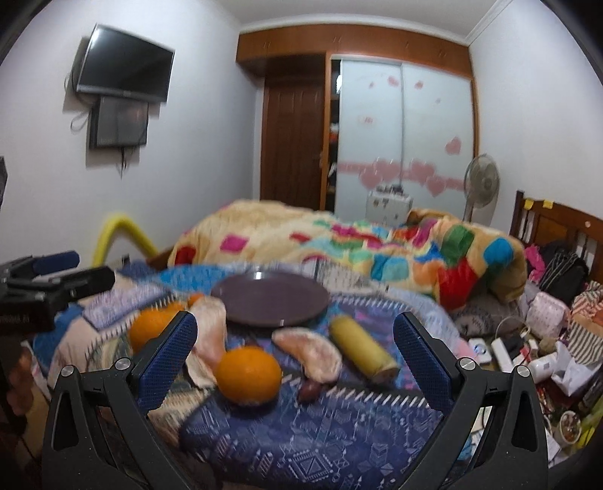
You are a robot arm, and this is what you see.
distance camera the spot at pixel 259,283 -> 17.0 inches.
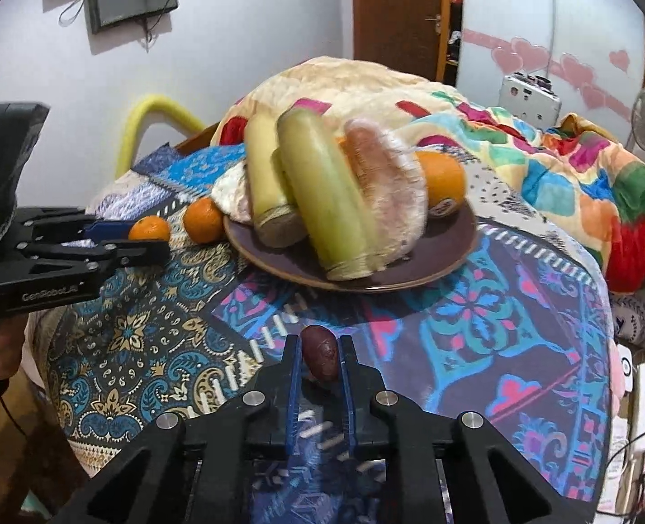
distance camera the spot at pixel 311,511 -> 3.2 inches.
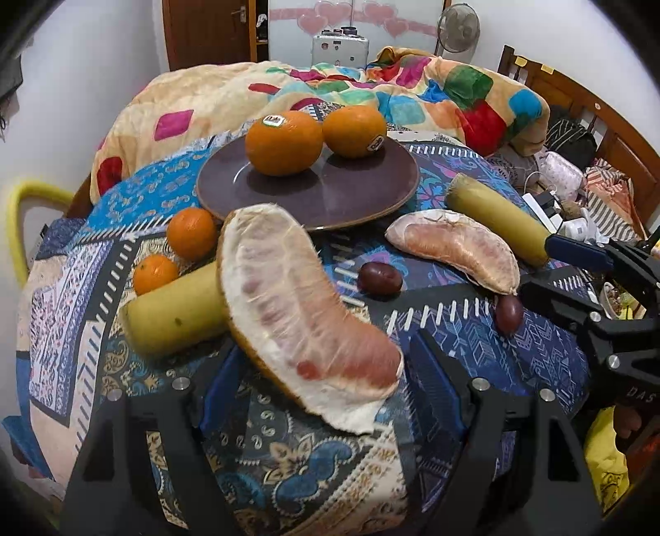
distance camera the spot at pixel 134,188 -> 8.6 inches.
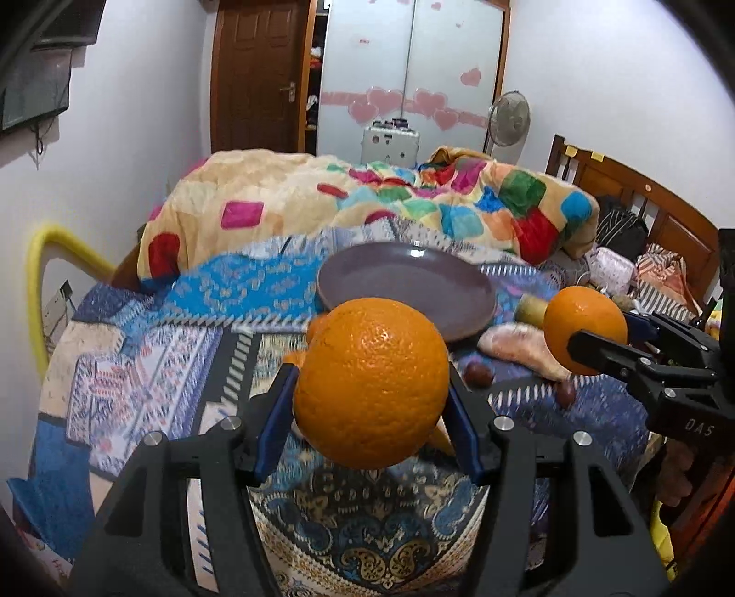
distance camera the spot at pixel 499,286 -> 13.6 inches.
